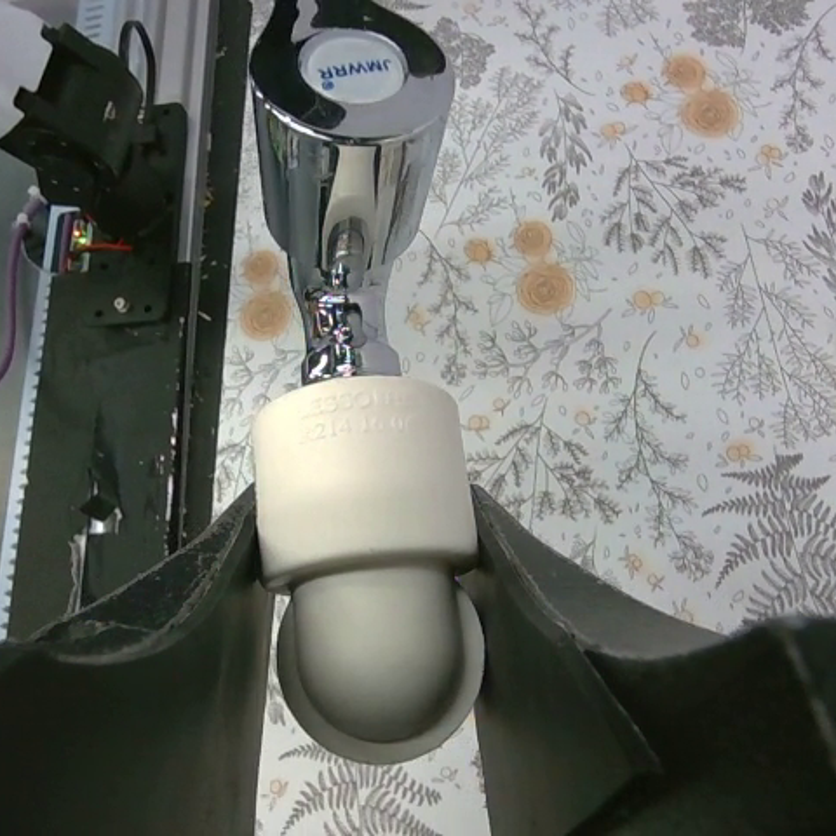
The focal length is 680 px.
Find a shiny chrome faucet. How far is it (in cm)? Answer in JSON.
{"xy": [352, 82], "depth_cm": 9.8}
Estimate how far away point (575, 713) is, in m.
0.07
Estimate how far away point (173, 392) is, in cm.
49.7
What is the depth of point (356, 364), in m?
0.12
